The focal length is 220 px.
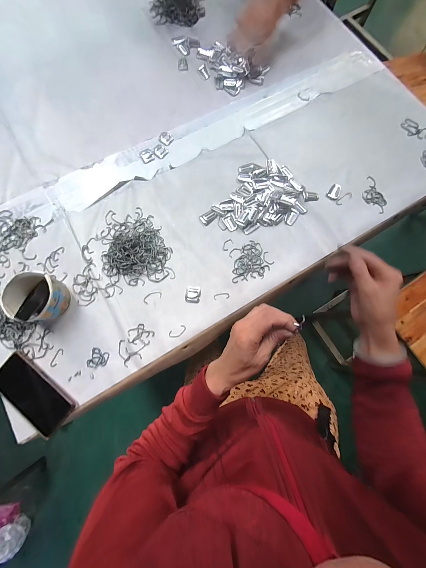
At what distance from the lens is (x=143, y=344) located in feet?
1.514

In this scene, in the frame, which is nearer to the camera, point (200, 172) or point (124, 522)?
point (124, 522)

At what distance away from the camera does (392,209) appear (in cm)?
52.6

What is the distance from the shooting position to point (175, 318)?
1.561 ft

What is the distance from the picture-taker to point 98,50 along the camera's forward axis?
649 mm

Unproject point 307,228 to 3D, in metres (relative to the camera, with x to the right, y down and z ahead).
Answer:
(0.223, -0.131, 0.527)

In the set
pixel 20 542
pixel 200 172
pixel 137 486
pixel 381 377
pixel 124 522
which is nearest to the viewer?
pixel 124 522

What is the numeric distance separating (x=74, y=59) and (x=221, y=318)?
83.7 centimetres

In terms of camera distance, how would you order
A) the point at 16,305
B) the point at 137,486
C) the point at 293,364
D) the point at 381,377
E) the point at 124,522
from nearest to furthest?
the point at 124,522 → the point at 137,486 → the point at 381,377 → the point at 16,305 → the point at 293,364

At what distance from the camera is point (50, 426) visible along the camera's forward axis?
42.0 centimetres

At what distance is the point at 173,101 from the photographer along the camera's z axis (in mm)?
608

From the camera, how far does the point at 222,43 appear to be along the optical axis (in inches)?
24.93

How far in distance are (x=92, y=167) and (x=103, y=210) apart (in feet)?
0.407

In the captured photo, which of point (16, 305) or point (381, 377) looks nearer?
point (381, 377)

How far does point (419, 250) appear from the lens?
4.734 feet

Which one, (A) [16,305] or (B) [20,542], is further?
(B) [20,542]

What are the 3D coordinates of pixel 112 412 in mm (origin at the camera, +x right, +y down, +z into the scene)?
(-486, 622, 1074)

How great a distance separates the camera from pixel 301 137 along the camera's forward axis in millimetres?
579

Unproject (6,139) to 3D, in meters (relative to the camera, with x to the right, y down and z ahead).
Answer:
(-0.518, -0.362, 0.560)

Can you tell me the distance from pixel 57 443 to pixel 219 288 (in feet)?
4.072

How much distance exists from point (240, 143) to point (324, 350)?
1014mm

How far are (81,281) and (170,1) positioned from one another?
871mm

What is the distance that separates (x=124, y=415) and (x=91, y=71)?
1.322 metres
